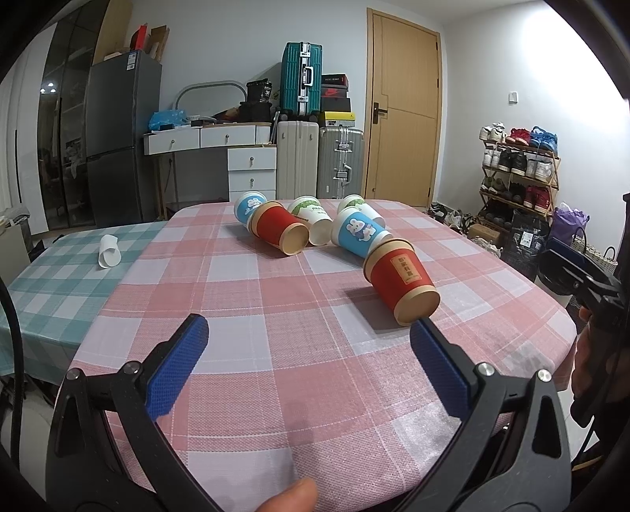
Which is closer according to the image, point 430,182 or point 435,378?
point 435,378

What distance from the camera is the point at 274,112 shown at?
1.689 meters

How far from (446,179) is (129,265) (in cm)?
350.1

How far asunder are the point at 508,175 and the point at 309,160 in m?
1.835

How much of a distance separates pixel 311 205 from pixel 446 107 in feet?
11.301

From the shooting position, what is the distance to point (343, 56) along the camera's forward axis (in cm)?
199.3

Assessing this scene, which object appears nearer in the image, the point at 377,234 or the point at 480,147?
the point at 377,234

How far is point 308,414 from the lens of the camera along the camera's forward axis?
0.168 m

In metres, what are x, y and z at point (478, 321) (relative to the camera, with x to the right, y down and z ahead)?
(0.228, 0.092, 0.272)

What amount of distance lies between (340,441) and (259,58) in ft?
8.900

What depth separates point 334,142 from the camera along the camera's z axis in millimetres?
1754

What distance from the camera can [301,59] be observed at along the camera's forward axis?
1446 mm

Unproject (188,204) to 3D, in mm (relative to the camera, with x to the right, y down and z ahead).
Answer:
(-1299, -520, 2213)

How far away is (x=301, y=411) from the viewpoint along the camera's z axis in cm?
17.1

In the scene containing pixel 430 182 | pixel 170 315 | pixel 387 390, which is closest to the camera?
pixel 387 390

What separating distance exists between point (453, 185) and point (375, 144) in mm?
1223

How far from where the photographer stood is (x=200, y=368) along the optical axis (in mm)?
197

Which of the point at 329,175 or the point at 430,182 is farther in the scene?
the point at 430,182

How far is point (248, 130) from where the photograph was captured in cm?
163.0

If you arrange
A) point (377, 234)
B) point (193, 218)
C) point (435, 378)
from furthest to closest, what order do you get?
point (193, 218) > point (377, 234) > point (435, 378)

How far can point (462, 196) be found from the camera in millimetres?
2626

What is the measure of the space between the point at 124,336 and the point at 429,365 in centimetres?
29.9

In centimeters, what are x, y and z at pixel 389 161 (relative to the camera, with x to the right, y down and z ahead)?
(91.0, -113.6, 269.3)
